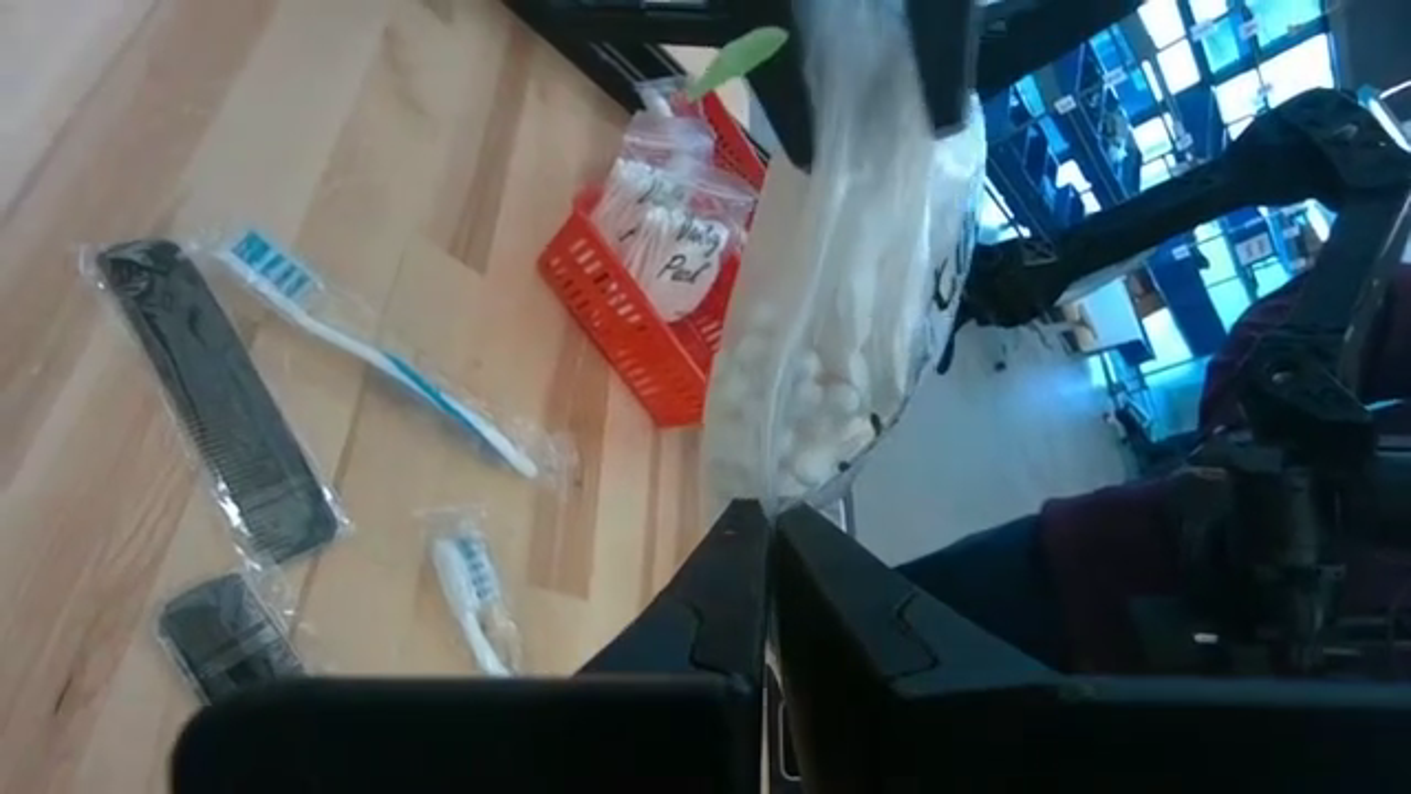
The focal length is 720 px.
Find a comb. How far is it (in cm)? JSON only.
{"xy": [217, 395], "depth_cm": 25.8}
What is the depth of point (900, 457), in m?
2.473
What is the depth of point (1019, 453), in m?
3.401
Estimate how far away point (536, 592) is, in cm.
33.4
